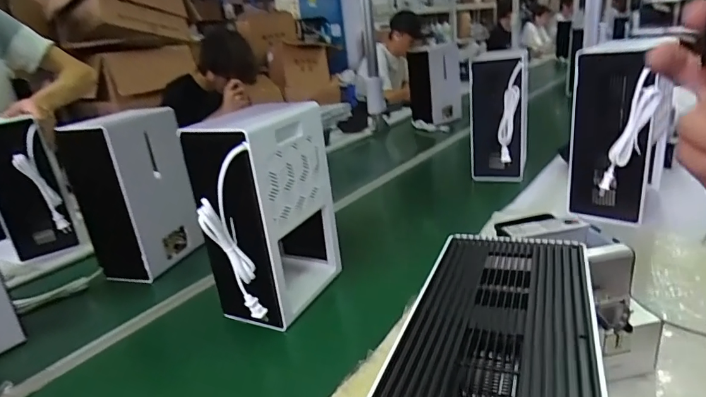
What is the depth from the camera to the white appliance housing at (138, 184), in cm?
103.7
